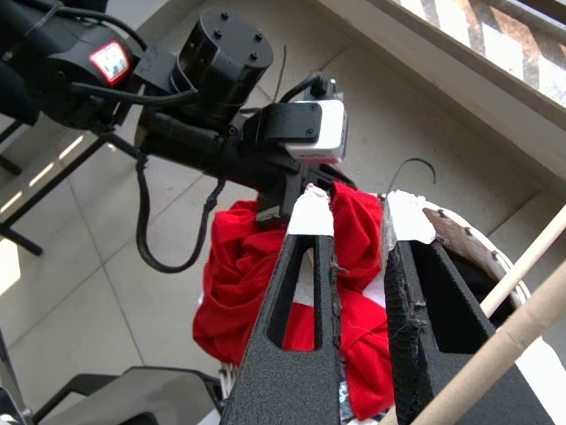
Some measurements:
Operator: What's the camera's distance to the point at column 411, row 45?
1. 83.6 centimeters 2. 128.7 centimeters 3. 198.1 centimeters 4. 305.0 centimeters
Robot: 1. 83.6 centimeters
Operator: Looking at this photo, what's the depth of the point at column 299, row 68?
1. 778.7 centimeters 2. 224.1 centimeters 3. 120.3 centimeters 4. 417.8 centimeters
Robot: 3. 120.3 centimeters
Operator: The point at column 357, row 78 or the point at column 85, row 88: which one is nearer the camera?
1. the point at column 357, row 78 2. the point at column 85, row 88
Robot: 2. the point at column 85, row 88
Operator: How do the point at column 447, row 49 and the point at column 146, row 6 compare, which is closer to the camera?
1. the point at column 447, row 49 2. the point at column 146, row 6
Robot: 1. the point at column 447, row 49
Operator: Measure the point at column 357, row 78 to the point at column 146, row 6, straight line.
1. 130.5 centimeters 2. 75.9 centimeters 3. 44.2 centimeters
Robot: 2. 75.9 centimeters
Operator: What's the distance to the point at column 559, row 2 from the camera position?
1. 31.4 centimeters 2. 56.1 centimeters 3. 100.1 centimeters 4. 178.5 centimeters
Robot: 2. 56.1 centimeters
